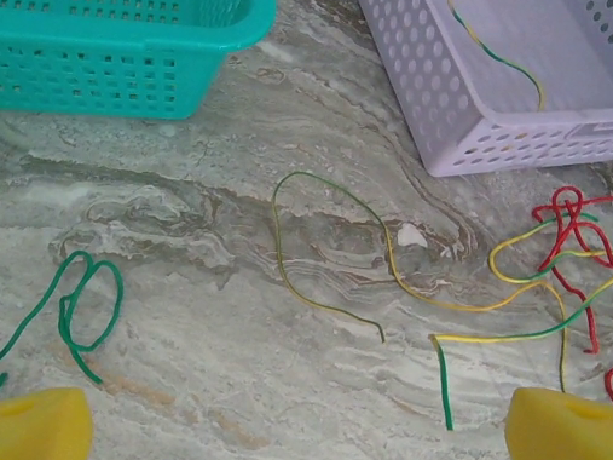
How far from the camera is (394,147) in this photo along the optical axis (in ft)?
1.178

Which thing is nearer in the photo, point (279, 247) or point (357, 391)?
point (357, 391)

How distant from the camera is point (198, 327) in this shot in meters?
0.265

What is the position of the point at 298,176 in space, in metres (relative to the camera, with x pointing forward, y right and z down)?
(0.326, -0.006, -0.037)

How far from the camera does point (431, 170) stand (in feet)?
1.137

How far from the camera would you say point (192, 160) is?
1.021 feet

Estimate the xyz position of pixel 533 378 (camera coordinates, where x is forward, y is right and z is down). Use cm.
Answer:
(30.3, 14.4, 9.4)

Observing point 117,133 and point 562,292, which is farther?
point 562,292

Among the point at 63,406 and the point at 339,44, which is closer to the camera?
the point at 63,406

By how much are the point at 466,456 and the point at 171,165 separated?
0.250 m

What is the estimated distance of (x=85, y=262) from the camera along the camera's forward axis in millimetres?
265

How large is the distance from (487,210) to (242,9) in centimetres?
22.2

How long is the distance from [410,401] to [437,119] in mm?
183

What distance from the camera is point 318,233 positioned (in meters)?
0.311

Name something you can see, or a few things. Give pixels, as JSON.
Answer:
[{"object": "lone green wire", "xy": [68, 315]}]

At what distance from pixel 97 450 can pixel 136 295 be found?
8.1 centimetres

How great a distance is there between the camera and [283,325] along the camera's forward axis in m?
0.278

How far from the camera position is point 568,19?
48.2 cm
